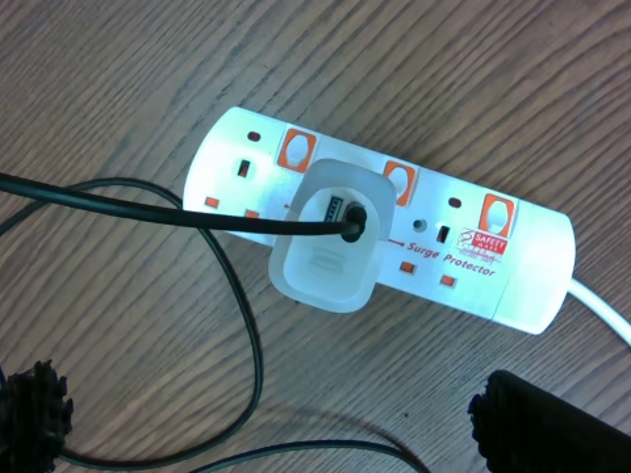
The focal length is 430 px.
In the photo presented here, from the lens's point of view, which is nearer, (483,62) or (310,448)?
(483,62)

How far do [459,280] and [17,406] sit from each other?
201 mm

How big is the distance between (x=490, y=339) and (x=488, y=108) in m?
0.13

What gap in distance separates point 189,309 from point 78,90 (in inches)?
5.70

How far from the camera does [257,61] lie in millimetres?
236

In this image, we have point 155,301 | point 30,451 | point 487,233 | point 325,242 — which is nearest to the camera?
point 30,451

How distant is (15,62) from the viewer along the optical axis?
0.763 feet

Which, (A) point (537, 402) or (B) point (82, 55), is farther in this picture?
(B) point (82, 55)

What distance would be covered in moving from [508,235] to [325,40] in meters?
0.14

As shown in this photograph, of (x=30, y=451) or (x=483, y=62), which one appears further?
(x=483, y=62)

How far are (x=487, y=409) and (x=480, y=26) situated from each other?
21.1cm

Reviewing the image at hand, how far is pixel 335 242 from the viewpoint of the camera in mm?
190

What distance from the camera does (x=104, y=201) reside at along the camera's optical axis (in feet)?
0.34

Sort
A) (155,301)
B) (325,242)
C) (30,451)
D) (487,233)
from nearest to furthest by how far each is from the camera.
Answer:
(30,451) < (325,242) < (487,233) < (155,301)

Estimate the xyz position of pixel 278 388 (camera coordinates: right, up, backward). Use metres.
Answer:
(-0.023, -0.093, -0.261)

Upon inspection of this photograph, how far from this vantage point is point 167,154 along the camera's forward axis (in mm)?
241

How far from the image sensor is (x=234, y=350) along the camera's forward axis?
0.26 m

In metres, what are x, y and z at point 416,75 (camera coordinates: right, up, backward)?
(0.055, 0.088, -0.239)

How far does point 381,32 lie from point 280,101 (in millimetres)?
66

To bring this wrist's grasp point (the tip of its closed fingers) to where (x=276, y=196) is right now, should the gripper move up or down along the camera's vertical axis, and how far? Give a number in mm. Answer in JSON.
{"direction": "up", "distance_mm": 55}

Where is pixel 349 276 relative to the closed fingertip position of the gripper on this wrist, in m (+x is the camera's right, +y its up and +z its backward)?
(0.023, 0.017, -0.098)

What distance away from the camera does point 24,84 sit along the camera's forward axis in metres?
0.23

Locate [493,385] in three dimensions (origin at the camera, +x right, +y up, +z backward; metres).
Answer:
(0.038, -0.032, -0.095)

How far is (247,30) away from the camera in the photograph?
0.23 meters

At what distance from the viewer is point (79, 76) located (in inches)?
9.23

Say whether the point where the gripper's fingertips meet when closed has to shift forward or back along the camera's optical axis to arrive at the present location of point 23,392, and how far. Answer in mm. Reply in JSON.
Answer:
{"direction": "back", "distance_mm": 20}

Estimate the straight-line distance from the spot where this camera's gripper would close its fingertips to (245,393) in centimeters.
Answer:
18.2
